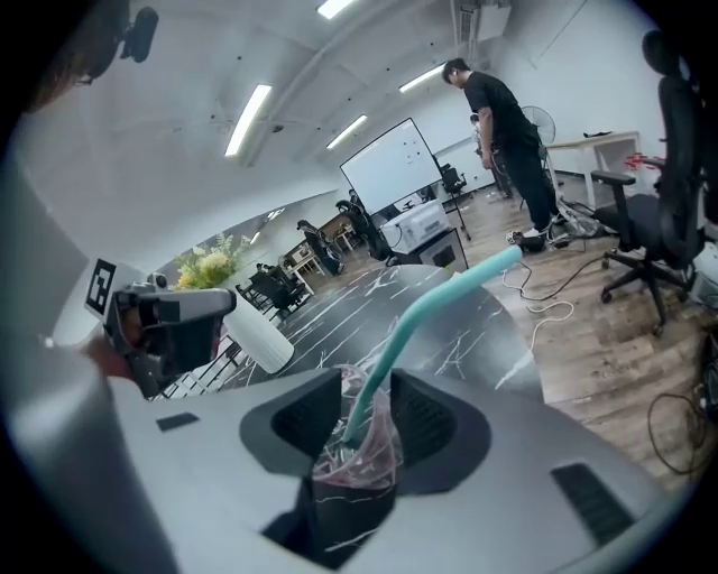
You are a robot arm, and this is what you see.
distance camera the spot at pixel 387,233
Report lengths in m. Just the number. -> 1.26
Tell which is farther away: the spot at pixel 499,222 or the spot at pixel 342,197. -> spot at pixel 342,197
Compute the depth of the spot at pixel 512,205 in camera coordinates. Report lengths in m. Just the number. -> 2.08
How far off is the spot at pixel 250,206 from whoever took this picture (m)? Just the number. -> 3.07
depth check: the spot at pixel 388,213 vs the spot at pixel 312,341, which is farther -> spot at pixel 388,213
